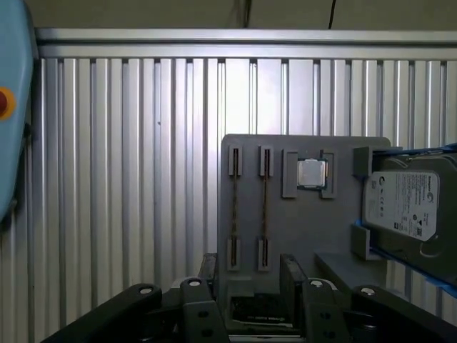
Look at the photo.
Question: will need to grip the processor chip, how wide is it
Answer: 1.3 inches

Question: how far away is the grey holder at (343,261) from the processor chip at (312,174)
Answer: 4.1 inches

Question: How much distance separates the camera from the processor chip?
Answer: 13.1 inches

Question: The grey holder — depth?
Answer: 12.5 inches

